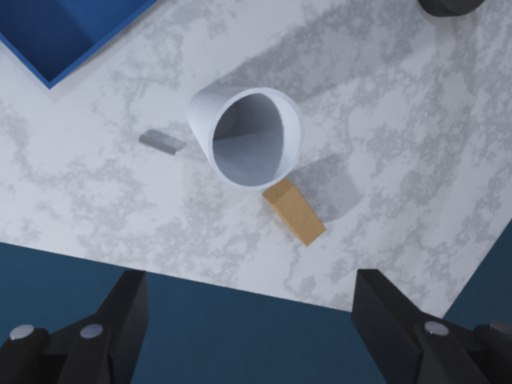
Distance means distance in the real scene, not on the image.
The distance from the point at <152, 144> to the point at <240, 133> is 0.075 m.
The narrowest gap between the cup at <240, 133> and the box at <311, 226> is 0.071 m.
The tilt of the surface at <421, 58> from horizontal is 0°.
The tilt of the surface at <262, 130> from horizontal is 84°.
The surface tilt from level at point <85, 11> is 0°.
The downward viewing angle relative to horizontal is 57°.
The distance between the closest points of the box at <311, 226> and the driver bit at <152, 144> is 0.101 m.
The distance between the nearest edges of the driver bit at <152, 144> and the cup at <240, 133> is 0.021 m.
